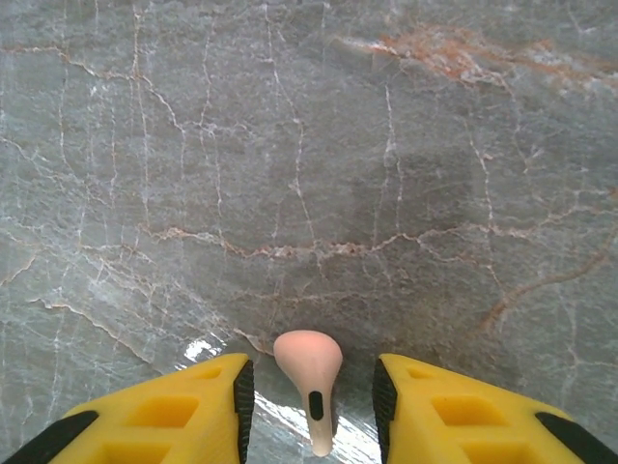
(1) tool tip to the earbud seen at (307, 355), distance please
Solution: 10 mm
